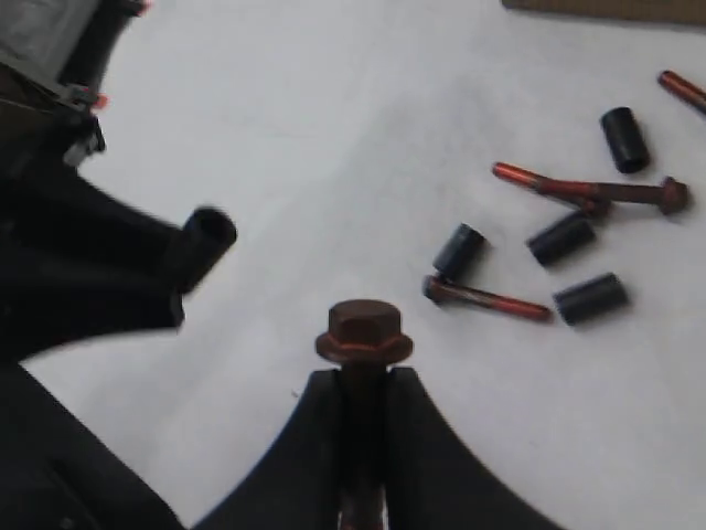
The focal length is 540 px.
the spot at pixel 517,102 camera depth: 36.6 cm.
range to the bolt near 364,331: 10.0 cm.
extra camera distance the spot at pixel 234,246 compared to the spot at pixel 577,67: 10.9 cm.
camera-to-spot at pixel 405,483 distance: 7.9 cm.
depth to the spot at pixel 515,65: 37.6 cm.
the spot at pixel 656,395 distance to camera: 27.1 cm.
